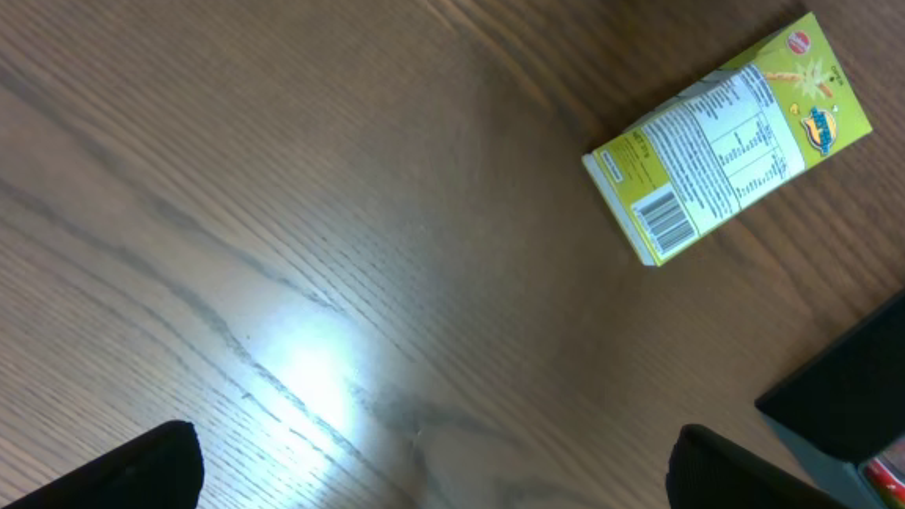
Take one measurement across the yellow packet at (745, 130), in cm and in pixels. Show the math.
Actual size ≈ 15.1 cm
Edges: (614, 214), (841, 70)
Size in the image = √((841 − 614)² + (214 − 70)²) = 269 px
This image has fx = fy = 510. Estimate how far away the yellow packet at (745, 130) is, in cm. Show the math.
Depth = focal length × actual size ÷ size in the image = 510 × 15.1 ÷ 269 = 28.6 cm
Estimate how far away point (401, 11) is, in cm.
30.9
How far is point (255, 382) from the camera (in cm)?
33.7
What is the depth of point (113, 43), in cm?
30.9
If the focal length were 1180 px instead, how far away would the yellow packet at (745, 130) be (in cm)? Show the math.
Depth = focal length × actual size ÷ size in the image = 1180 × 15.1 ÷ 269 = 66.2 cm
